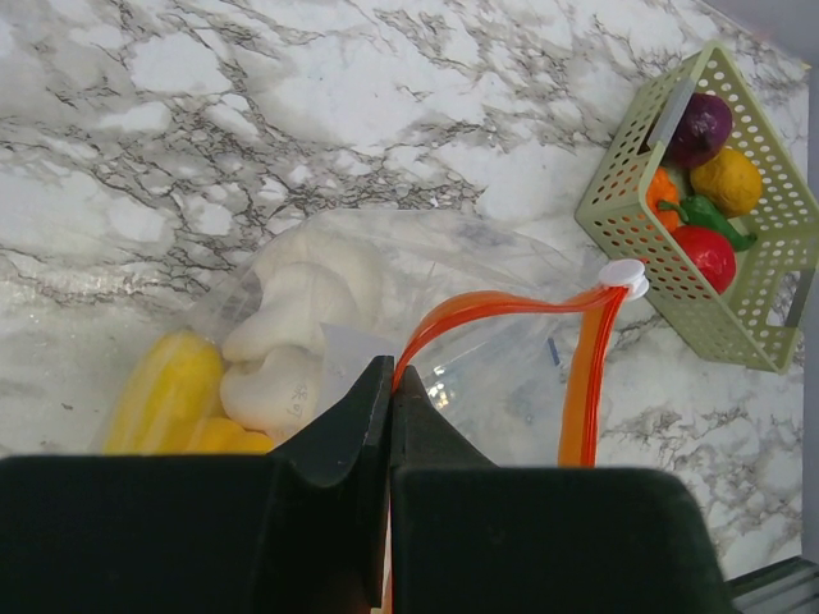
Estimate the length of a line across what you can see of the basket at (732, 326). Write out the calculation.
Real span: about 31.8 cm
Opposite edges: (632, 104), (791, 356)
Span in pixels = sqrt((791 - 632)^2 + (356 - 104)^2) = 298 px
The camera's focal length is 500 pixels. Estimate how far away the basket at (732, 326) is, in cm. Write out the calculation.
Depth = focal length * real span / span in pixels = 500 * 31.8 / 298 = 53.4 cm
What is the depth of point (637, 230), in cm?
44.7
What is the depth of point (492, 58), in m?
0.442
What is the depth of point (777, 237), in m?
0.618
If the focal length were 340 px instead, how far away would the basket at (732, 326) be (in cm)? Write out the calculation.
Depth = focal length * real span / span in pixels = 340 * 31.8 / 298 = 36.3 cm
